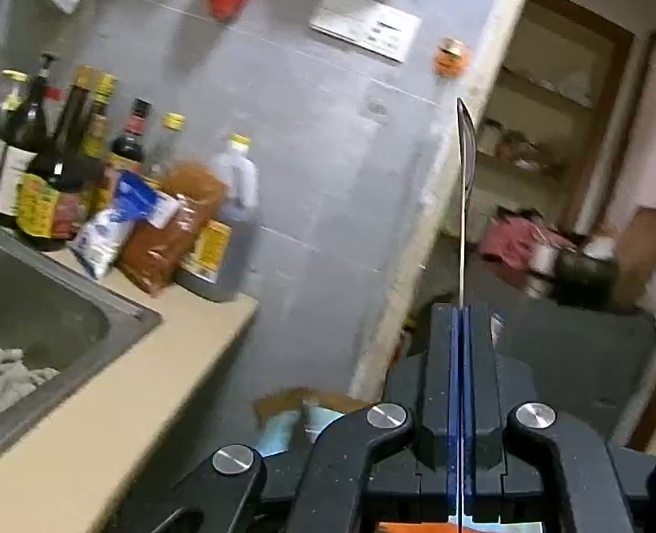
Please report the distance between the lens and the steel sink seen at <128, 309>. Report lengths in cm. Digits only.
60.5

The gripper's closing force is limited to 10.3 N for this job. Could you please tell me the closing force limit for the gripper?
10.3 N

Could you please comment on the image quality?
The picture is somewhat soft and grainy, with fairly dim indoor lighting.

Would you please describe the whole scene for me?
A black gripper in the foreground holds a thin, shiny metal utensil upright. To the left, a pale counter holds a metal sink, with several bottles and some packets against a grey tiled wall. To the right, a doorway opens onto another room with shelves and assorted items.

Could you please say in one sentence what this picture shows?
A black gripper holds a thin metal utensil upright in a kitchen, beside a counter with a sink, bottles and packets.

